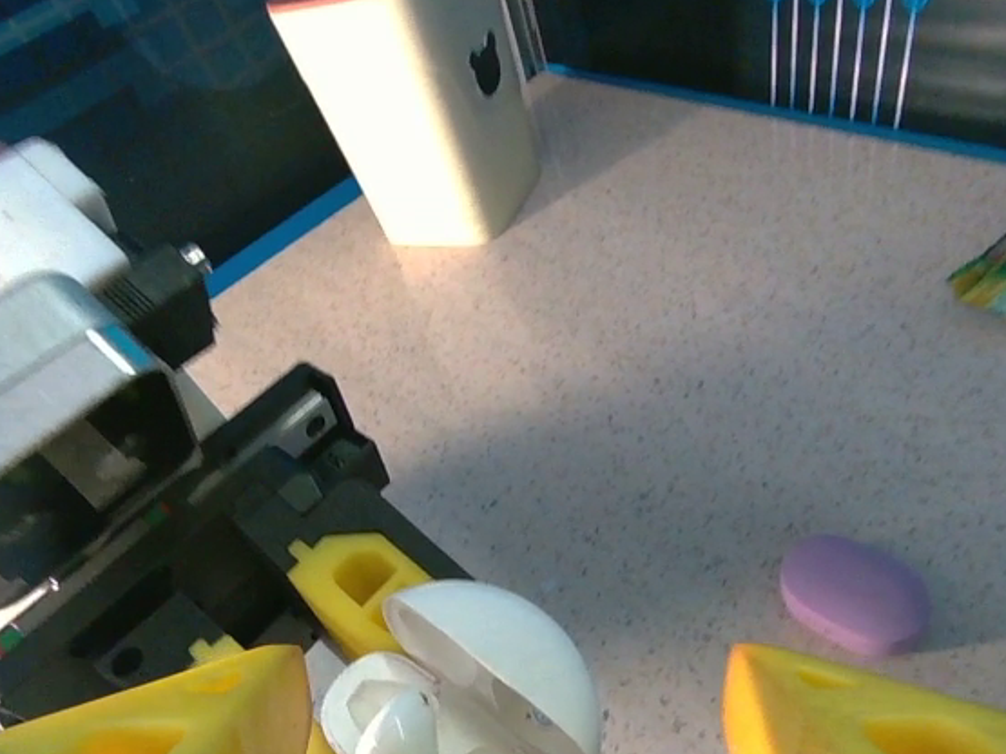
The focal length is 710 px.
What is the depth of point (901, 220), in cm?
46.6
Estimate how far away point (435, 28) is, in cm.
46.6
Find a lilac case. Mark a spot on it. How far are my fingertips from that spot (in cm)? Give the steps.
Where the fingertips would meet: at (515, 682), depth ≈ 9.3 cm
Lilac case: at (854, 593), depth ≈ 29.3 cm
Forward = object depth - fingertip depth = 29.3 - 9.3 = 20.0 cm
Right of the fingertips ≈ 14.4 cm
Down from the fingertips ≈ 3.8 cm
Straight-line distance = √(forward² + right² + down²) = √(20.0² + 14.4² + 3.8²) = 24.9 cm
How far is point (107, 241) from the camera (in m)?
0.12
